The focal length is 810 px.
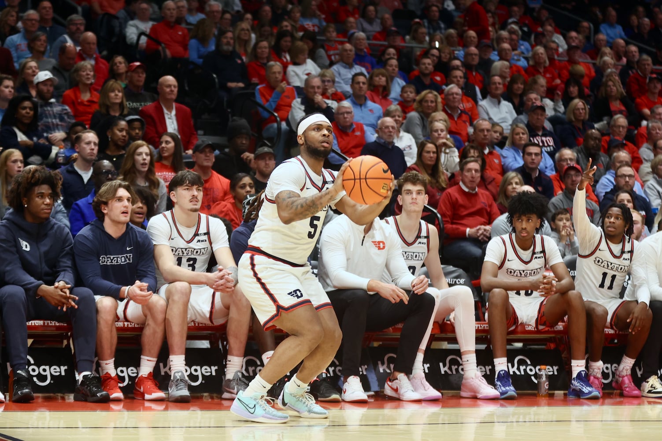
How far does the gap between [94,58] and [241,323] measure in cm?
625

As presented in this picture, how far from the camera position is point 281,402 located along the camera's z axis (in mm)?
5656

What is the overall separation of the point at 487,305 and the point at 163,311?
9.54ft

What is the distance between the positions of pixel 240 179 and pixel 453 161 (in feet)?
10.4

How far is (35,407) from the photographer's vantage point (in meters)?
5.76

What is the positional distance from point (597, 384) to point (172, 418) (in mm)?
4109

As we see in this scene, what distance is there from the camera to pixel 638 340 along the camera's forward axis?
7.59 meters

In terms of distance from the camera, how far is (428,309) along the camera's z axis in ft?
22.3

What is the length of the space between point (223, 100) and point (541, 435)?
822 cm

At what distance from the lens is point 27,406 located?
229 inches

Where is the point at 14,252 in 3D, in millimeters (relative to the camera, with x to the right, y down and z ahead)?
(-2516, 251, 6422)

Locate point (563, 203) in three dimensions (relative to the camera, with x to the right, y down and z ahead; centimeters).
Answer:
(292, -21, 1010)

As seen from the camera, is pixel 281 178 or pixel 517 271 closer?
pixel 281 178

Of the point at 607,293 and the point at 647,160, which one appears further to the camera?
the point at 647,160

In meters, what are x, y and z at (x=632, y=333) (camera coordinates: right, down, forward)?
(2.83, 1.06, 7.57)

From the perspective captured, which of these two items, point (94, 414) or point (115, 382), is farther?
point (115, 382)

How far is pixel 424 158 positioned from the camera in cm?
986

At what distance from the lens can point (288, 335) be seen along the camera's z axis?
23.1 ft

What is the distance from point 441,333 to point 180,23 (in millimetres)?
7704

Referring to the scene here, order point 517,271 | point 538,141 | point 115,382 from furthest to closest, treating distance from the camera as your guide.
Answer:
1. point 538,141
2. point 517,271
3. point 115,382

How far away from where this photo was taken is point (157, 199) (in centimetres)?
826

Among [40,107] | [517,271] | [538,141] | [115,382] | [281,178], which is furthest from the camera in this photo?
[538,141]

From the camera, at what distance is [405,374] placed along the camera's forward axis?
22.2 ft
